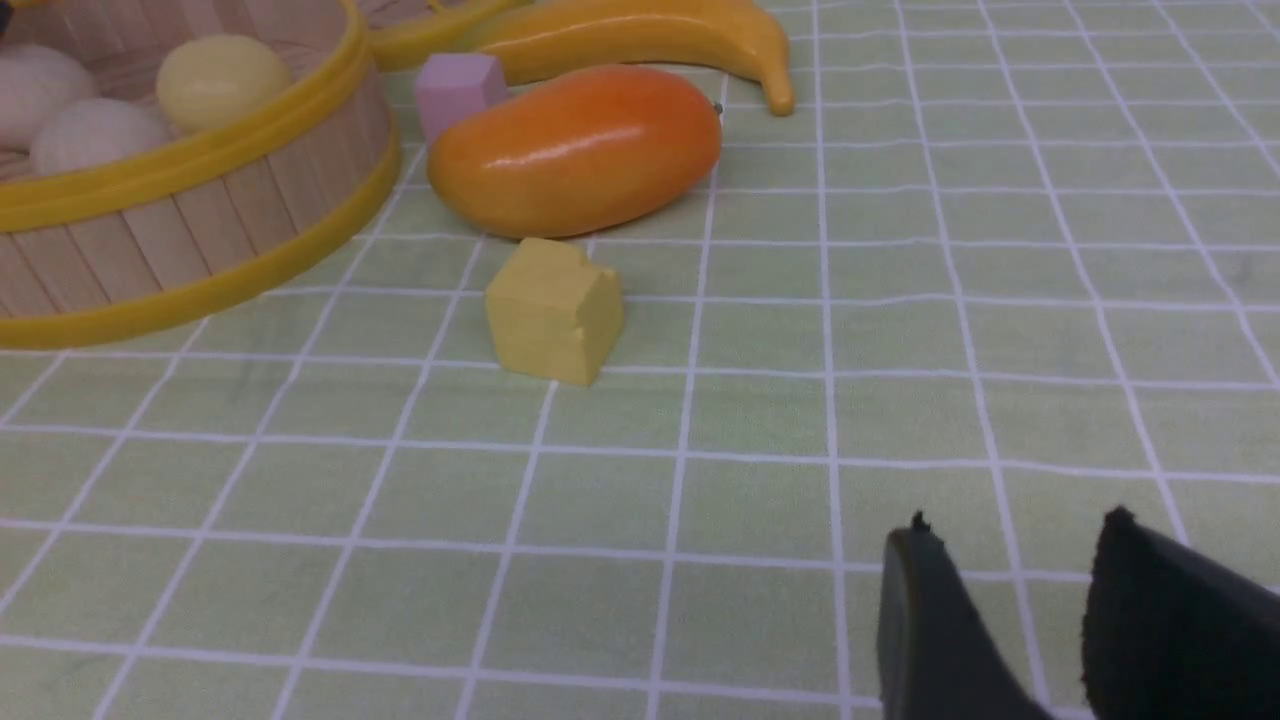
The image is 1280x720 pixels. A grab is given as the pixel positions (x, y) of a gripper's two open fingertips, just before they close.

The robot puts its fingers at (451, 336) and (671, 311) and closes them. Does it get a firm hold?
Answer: Yes

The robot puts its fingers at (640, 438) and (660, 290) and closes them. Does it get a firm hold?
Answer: No

